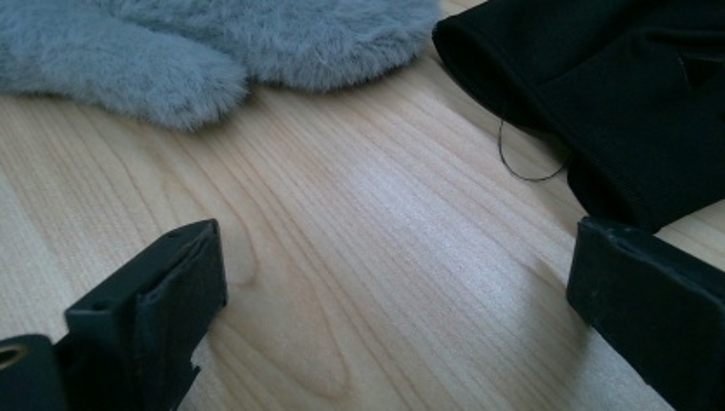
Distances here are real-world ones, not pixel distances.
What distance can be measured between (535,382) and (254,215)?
0.085 m

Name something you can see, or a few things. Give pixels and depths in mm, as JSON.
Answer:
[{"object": "grey mitten", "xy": [210, 42], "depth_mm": 125}, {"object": "black glove cuff", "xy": [602, 94], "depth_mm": 115}]

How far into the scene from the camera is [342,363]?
3.56 inches

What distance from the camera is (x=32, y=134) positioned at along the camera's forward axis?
120 millimetres

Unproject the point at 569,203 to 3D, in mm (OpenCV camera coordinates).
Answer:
(62, -1, 113)

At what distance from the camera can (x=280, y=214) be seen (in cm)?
10.9

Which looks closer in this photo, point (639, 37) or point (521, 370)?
point (521, 370)

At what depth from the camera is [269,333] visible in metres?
0.093

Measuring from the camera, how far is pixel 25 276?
98 mm

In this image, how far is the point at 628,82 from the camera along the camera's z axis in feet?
0.380

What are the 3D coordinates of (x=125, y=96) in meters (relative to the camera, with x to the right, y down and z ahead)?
(-0.073, -0.034, 0.115)

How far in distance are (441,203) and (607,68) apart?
0.069 meters

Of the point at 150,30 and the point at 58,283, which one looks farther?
the point at 150,30

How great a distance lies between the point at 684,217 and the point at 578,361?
5.7cm

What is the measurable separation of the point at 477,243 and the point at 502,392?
1.50 inches

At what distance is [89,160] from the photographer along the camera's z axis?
4.57 inches

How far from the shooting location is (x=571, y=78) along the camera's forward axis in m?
0.117
